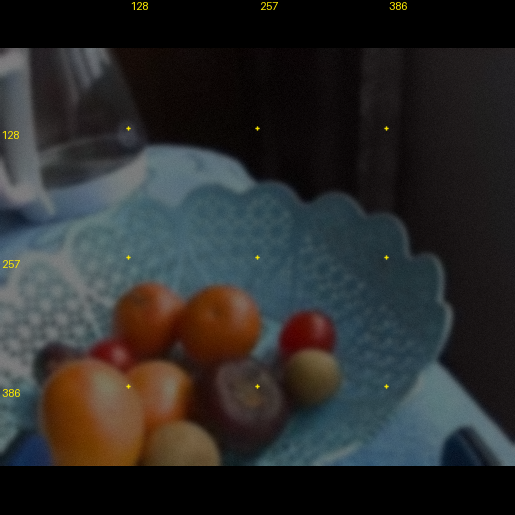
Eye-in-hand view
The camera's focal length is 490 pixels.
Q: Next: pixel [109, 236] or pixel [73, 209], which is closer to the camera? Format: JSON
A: {"answer": "pixel [109, 236]"}
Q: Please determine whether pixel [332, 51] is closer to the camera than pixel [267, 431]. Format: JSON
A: {"answer": false}
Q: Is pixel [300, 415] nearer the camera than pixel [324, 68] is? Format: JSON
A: {"answer": true}
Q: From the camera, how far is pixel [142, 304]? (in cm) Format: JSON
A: {"answer_cm": 23.1}
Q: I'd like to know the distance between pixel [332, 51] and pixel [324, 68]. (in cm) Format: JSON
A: {"answer_cm": 4.9}
